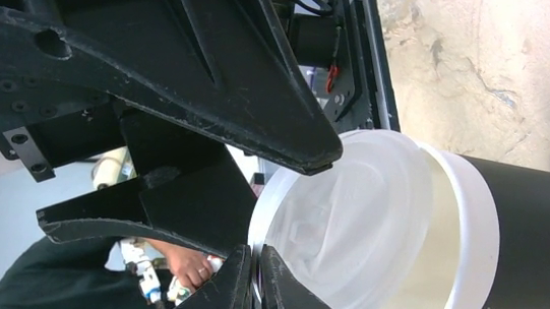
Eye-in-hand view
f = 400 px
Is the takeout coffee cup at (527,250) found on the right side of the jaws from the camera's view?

yes

